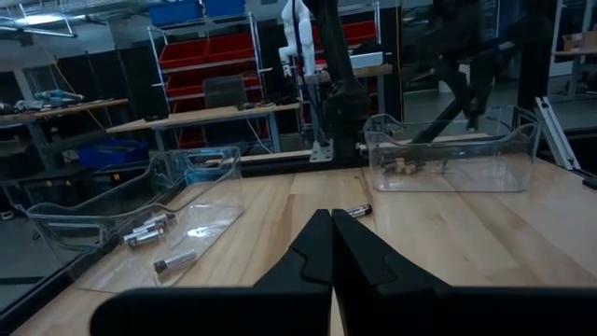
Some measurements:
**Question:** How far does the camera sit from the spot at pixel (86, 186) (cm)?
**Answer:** ~241.6 centimeters

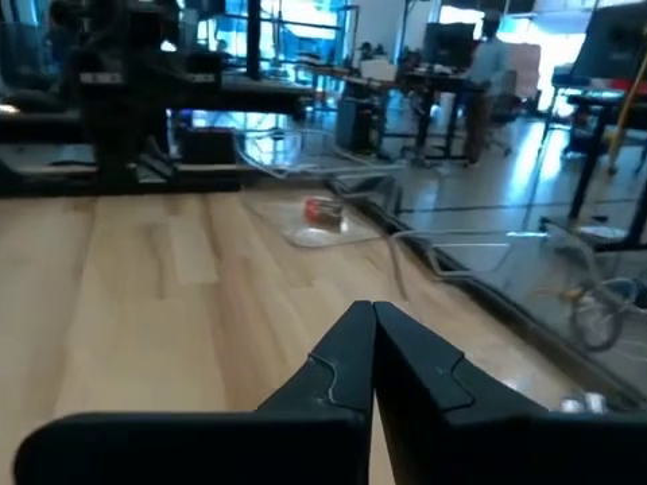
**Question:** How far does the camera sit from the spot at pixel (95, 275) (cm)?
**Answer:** ~44.9 centimeters

